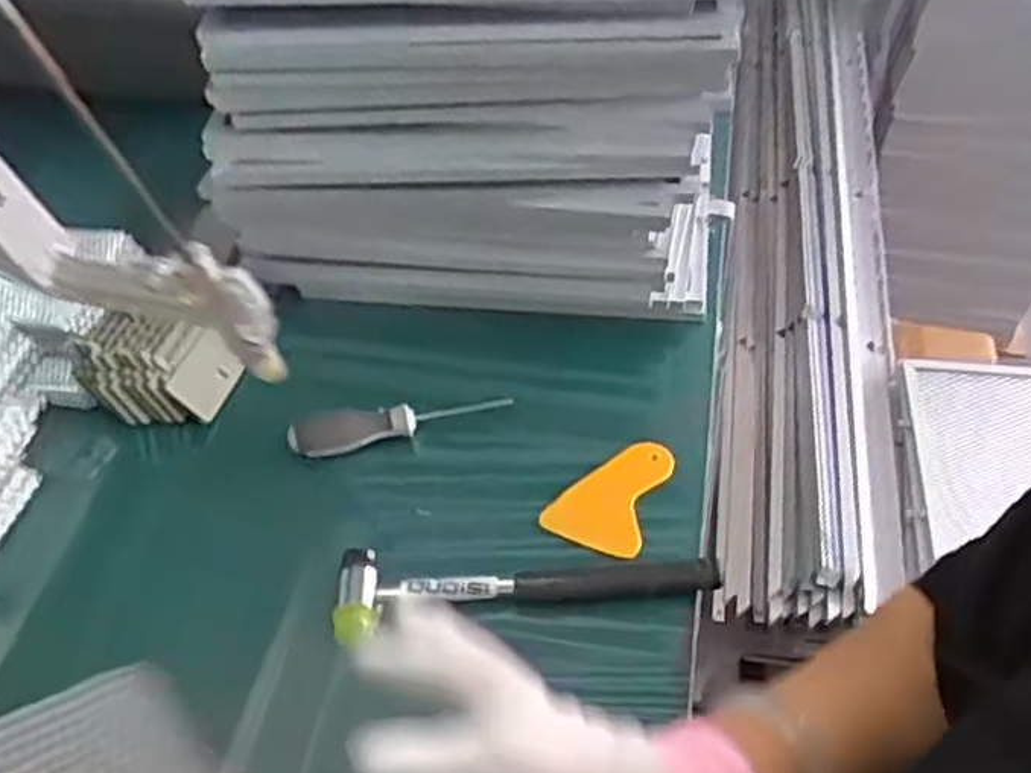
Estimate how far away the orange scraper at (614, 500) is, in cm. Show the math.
Endpoints: (654, 441), (605, 556)
Real size ≈ 8.9 cm
Apparent size = √((654 − 605)² + (556 − 441)²) = 125 px
Focal length ≈ 930 px
Depth = focal length × real size / apparent size = 930 × 8.9 / 125 = 66.2 cm
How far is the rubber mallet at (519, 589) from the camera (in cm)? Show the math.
Endpoints: (335, 586), (718, 586)
Real size ≈ 24.8 cm
Apparent size = 718 − 335 = 383 px
Depth = focal length × real size / apparent size = 930 × 24.8 / 383 = 60.2 cm
